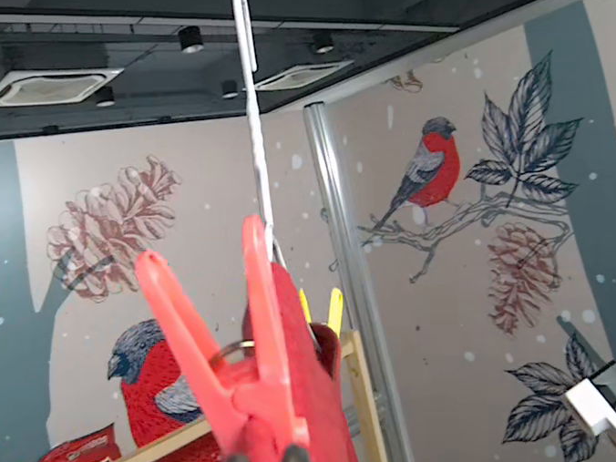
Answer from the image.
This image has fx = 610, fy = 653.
Q1. Which would the camera see as farther away: point (x=45, y=235) or point (x=512, y=412)?
A1. Point (x=512, y=412).

Q2. Is point (x=599, y=332) farther from the camera than point (x=357, y=107), or is it the other way around?
A2. Point (x=357, y=107).

Q3. distance from camera to point (x=528, y=293), in m?
A3. Approximately 0.980 metres.

Q4. How far away does point (x=401, y=426) sit from the point where this was shot, in m?
A4. Approximately 1.200 metres.

